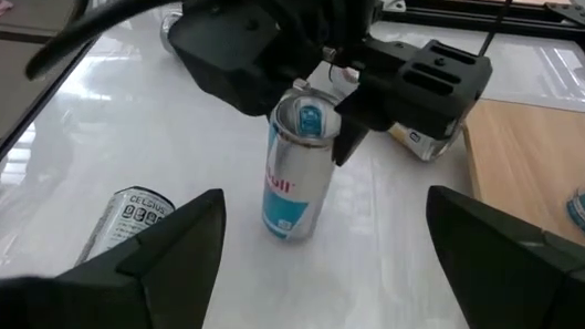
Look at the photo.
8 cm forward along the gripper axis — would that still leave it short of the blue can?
Yes.

